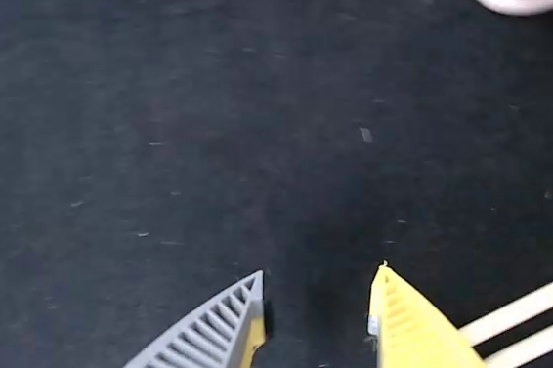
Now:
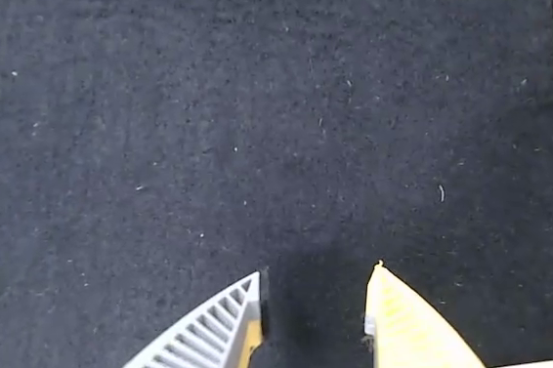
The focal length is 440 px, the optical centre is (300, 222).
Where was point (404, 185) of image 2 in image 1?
[325, 137]
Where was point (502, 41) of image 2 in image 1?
out of view
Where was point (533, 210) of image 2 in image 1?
[460, 127]
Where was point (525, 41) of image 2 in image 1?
out of view
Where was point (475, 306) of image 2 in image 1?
[422, 237]
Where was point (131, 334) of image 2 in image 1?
[106, 343]
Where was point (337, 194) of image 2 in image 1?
[263, 162]
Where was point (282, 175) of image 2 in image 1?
[206, 157]
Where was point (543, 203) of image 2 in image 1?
[469, 118]
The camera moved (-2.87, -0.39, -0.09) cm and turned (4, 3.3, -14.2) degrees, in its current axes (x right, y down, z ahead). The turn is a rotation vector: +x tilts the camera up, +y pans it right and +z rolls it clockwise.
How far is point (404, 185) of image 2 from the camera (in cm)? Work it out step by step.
In image 1: (325, 137)
Lens distortion: small
With the camera's turn undone = (325, 137) rotated by (-4, -3.3, 14.2) degrees = (316, 174)
Parallax in x = 316 - 404 = -88 px
Pixels from centre = 316 - 300 = 16 px
Depth = (focal length * move right - pixels from centre * move ahead) / parallax = (440 * (-2.87) - 16 * (-0.09)) / (-88) = (-1262.8 - (-1.44)) / (-88) = -1261.36 / (-88) = 14.3 cm
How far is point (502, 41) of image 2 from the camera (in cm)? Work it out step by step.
In image 1: out of view, so can't triangulate
Depth by eye: about 14.6 cm
